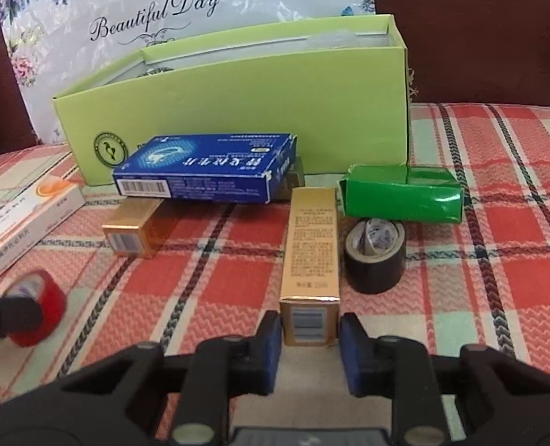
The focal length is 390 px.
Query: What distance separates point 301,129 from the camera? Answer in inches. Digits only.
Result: 10.0
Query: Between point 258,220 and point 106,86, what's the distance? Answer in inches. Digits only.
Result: 6.1
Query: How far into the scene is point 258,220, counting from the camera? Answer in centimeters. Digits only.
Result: 24.5
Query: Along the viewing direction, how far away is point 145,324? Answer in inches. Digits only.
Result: 7.3
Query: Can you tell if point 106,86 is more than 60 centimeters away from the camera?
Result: No.
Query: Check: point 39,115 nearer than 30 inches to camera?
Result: Yes.
